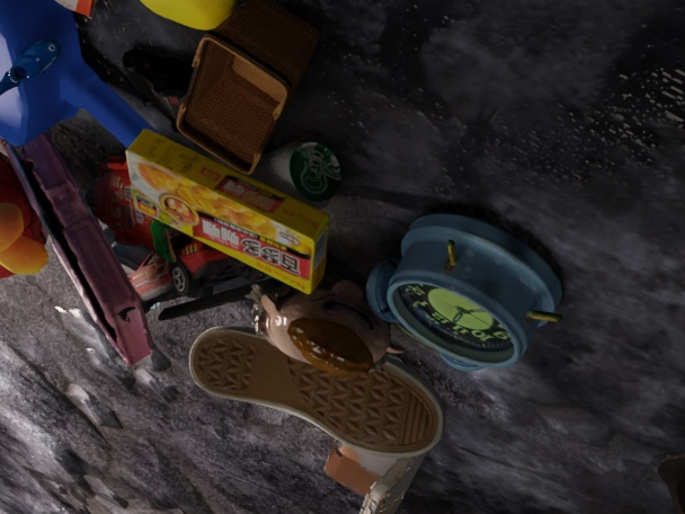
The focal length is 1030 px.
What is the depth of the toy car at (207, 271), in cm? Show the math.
Edges: (129, 274), (268, 278)
True span ≈ 12.2 cm
Span in pixels = √((268 − 129)² + (278 − 274)²) = 139 px
Depth = focal length × true span / span in pixels = 1030 × 12.2 / 139 = 90.4 cm
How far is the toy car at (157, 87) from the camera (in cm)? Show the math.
Edges: (122, 59), (190, 81)
True span ≈ 5.2 cm
Span in pixels = √((190 − 122)² + (81 − 59)²) = 71 px
Depth = focal length × true span / span in pixels = 1030 × 5.2 / 71 = 75.4 cm
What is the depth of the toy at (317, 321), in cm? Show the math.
Edges: (262, 336), (386, 323)
True span ≈ 9.7 cm
Span in pixels = √((386 − 262)² + (336 − 323)²) = 125 px
Depth = focal length × true span / span in pixels = 1030 × 9.7 / 125 = 79.9 cm
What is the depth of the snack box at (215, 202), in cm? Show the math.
Edges: (126, 162), (325, 258)
True span ≈ 15.8 cm
Span in pixels = √((325 − 126)² + (258 − 162)²) = 221 px
Depth = focal length × true span / span in pixels = 1030 × 15.8 / 221 = 73.6 cm
